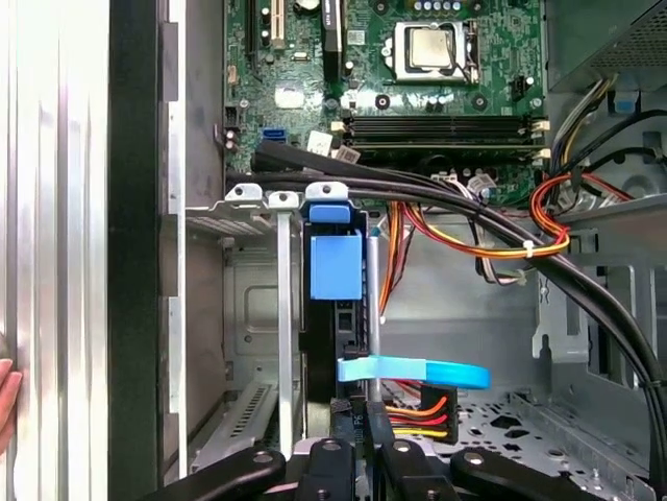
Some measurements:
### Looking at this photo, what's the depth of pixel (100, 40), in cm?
33.1 cm

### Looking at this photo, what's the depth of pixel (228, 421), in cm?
23.3 cm

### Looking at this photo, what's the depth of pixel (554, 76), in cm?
31.5 cm

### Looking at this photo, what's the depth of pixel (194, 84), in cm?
24.1 cm

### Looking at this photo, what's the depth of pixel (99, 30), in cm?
33.2 cm

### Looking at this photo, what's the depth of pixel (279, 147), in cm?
24.9 cm

